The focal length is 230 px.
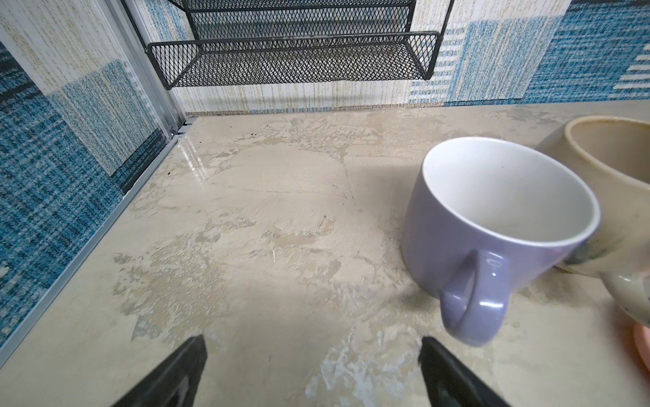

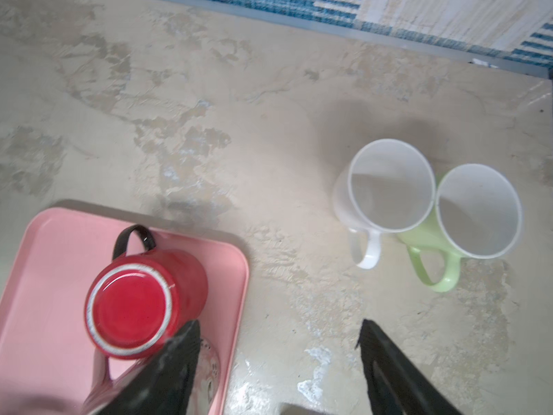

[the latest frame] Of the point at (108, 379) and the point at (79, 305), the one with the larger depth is the point at (79, 305).
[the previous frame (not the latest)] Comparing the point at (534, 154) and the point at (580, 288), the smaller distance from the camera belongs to the point at (534, 154).
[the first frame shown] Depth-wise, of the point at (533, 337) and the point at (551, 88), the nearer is the point at (533, 337).
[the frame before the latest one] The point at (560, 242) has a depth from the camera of 4.1 inches.
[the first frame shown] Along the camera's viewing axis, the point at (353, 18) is 13.0 inches out.
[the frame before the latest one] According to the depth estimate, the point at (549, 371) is 5.6 inches from the camera.
